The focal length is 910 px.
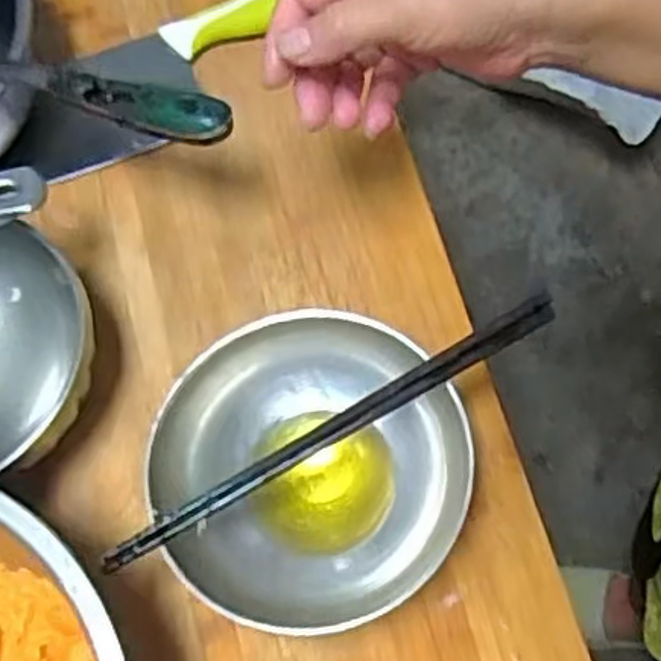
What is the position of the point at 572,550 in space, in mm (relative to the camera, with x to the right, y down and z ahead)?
(334, 303, 1221)

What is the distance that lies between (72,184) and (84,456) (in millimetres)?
170

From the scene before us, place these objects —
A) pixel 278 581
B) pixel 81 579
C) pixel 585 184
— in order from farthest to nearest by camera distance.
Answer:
pixel 585 184, pixel 278 581, pixel 81 579

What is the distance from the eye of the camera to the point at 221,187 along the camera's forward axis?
22.47 inches

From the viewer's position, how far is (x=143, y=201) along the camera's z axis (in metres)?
0.564

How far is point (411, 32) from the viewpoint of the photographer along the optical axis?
374 millimetres

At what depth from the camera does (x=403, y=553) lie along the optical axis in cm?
42.3

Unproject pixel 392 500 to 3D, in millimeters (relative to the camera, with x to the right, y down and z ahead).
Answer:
(31, 83, 444)

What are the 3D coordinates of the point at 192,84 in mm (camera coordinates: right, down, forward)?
(-87, -160, 601)

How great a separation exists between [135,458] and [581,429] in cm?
86.5

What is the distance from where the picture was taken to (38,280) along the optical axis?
52.7 centimetres

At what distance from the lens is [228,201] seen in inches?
22.34

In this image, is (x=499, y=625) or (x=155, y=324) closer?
(x=499, y=625)

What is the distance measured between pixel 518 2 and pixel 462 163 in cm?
107.1

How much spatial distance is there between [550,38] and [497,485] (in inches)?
9.25

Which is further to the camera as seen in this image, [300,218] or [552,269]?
[552,269]

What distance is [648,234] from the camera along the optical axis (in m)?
1.408

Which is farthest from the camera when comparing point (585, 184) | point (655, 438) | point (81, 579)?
point (585, 184)

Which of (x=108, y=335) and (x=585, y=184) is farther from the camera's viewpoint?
(x=585, y=184)

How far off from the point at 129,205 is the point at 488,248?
3.102 feet

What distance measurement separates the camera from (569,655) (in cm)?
45.6

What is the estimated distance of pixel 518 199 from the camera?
1.425m

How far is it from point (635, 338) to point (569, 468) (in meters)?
0.251
